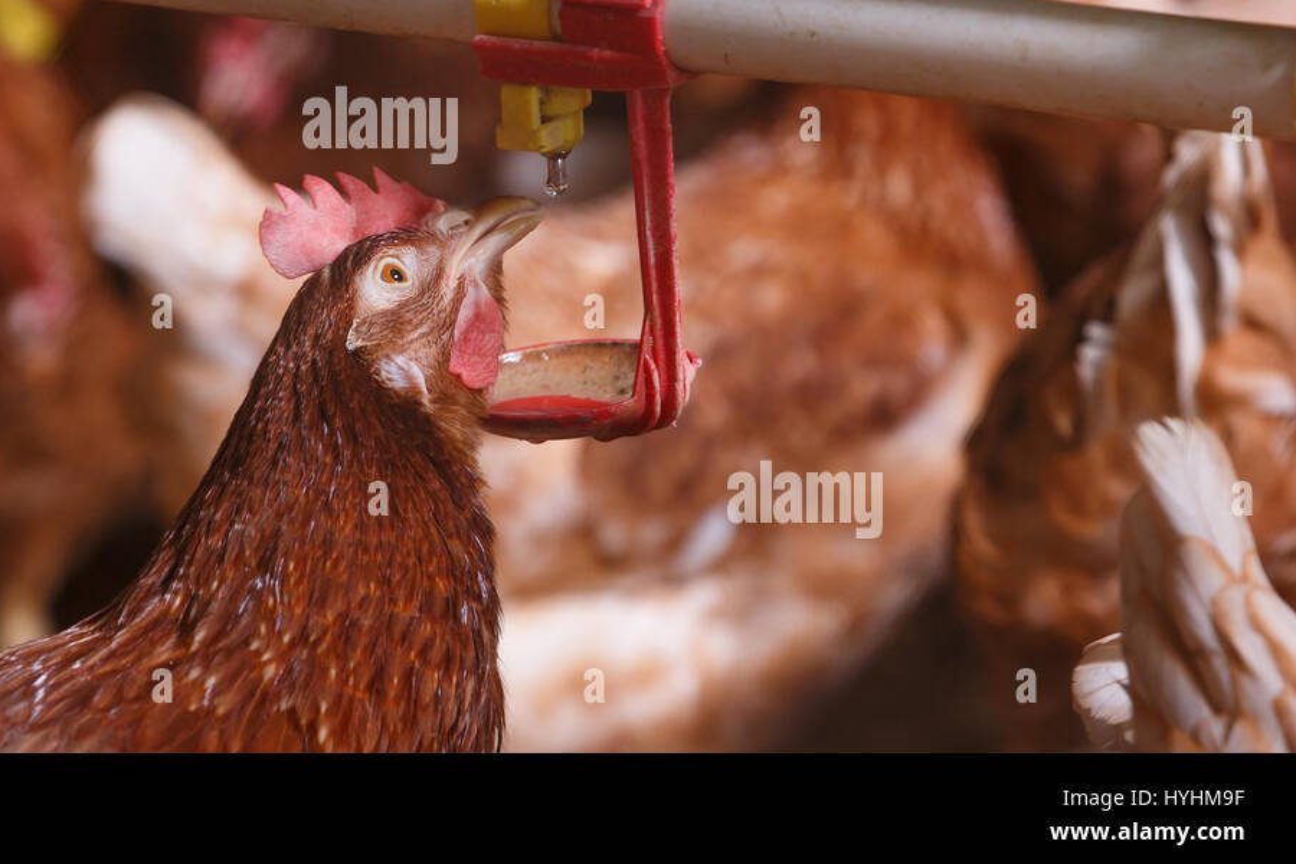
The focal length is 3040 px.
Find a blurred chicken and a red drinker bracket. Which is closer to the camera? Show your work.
Blurred chicken: pixel (647, 526), depth: about 123.5 cm
Red drinker bracket: pixel (648, 82), depth: about 69.8 cm
Comparison: 69.8 < 123.5
Closer: red drinker bracket
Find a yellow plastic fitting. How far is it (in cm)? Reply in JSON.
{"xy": [529, 101], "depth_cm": 70.7}
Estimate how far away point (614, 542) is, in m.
1.236
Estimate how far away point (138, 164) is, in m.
1.163
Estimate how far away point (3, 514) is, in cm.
137.7
